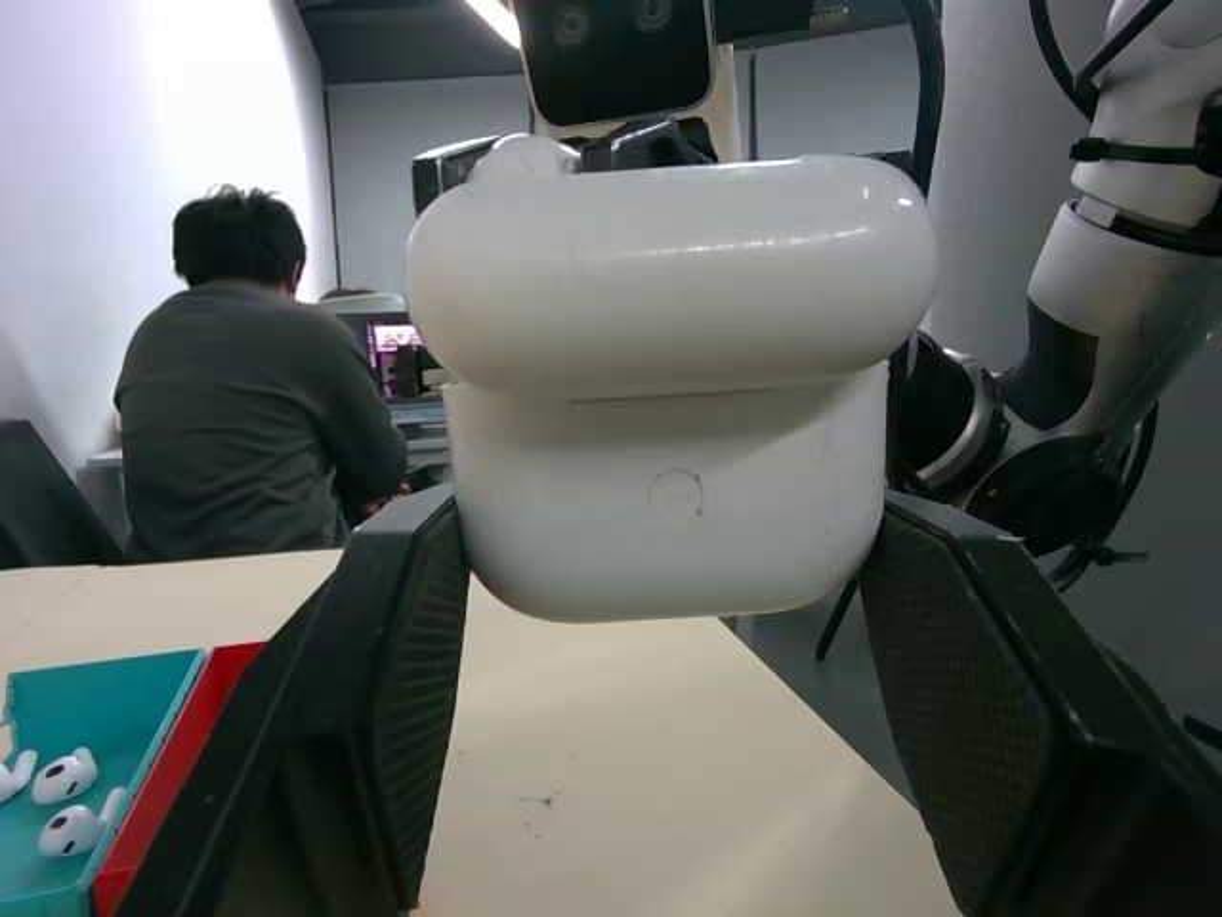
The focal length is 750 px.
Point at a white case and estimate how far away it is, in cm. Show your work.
Pixel: (671, 478)
Opposite edges: (670, 171), (673, 617)
Apparent size = √((673 - 670)² + (617 - 171)²) = 446 px
Physical size ≈ 4.9 cm
Distance = focal length × physical size / apparent size = 750 × 4.9 / 446 = 8.2 cm
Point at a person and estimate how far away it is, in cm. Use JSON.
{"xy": [249, 419], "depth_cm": 105.2}
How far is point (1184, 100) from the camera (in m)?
0.246
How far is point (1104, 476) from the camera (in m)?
0.305
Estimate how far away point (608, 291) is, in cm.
6.9
